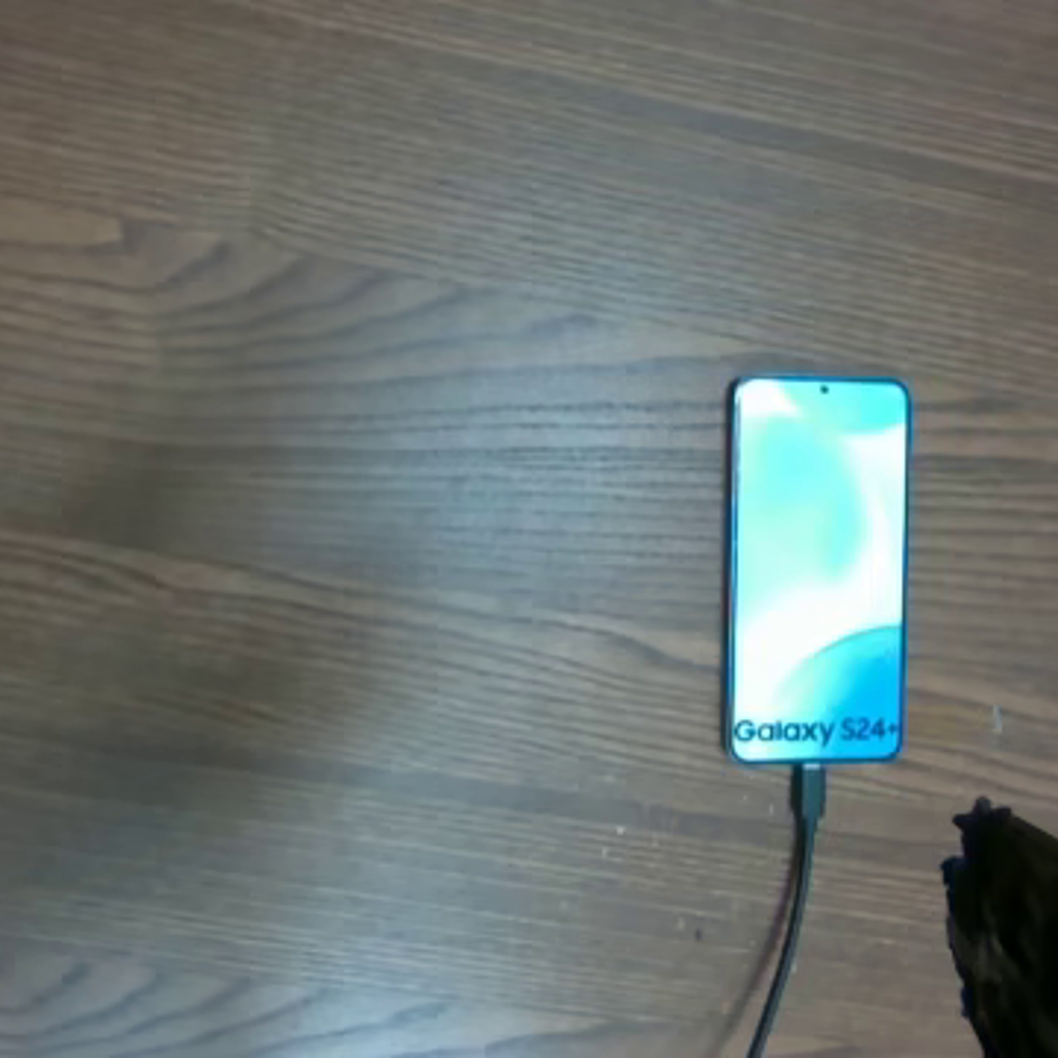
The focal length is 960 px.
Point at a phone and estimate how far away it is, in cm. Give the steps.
Location: (821, 427)
Endpoints: (812, 758), (820, 376)
Size in pixels = √((820 − 812)² + (758 − 376)²) = 382 px
Physical size ≈ 15.6 cm
Depth = focal length × physical size ÷ size in pixels = 960 × 15.6 ÷ 382 = 39.2 cm
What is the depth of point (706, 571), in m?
0.392
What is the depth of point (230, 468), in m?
0.369
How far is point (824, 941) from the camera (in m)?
0.403
